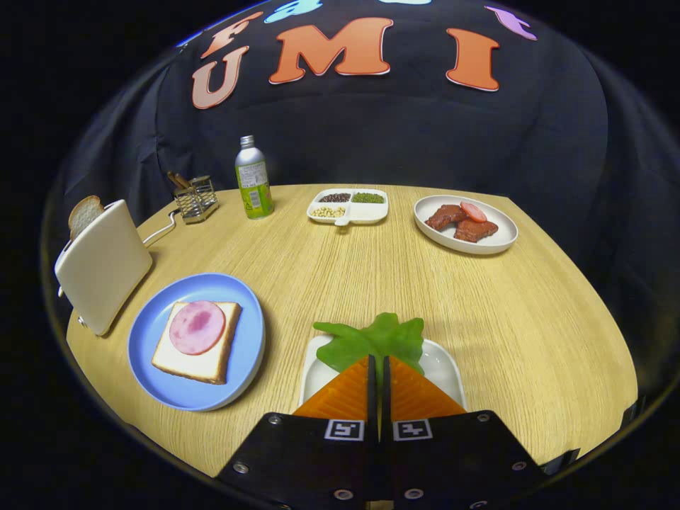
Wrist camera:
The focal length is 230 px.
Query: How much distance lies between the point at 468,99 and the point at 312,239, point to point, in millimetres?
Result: 607mm
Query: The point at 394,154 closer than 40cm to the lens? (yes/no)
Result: No
